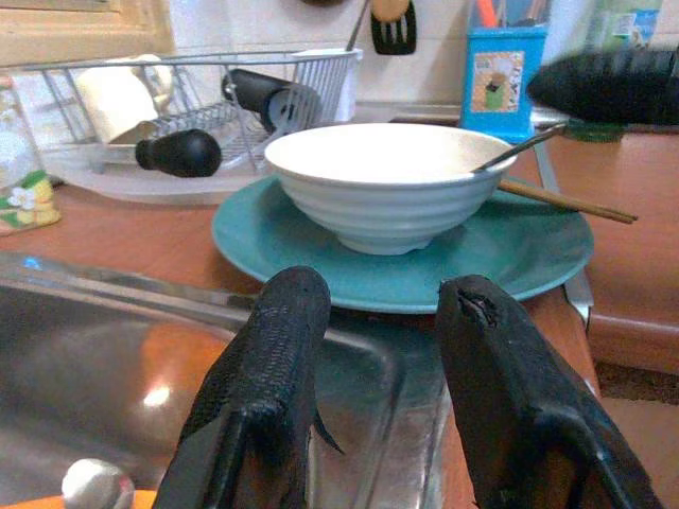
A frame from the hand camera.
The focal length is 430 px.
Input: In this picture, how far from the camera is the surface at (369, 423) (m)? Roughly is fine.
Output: 0.17 meters
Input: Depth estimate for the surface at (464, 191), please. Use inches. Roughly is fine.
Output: 9 inches
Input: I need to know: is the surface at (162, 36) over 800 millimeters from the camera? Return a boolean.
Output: false
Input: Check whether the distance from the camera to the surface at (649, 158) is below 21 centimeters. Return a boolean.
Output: false
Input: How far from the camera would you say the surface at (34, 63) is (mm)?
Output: 477 millimeters
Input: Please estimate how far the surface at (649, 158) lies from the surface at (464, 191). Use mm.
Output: 419 millimeters
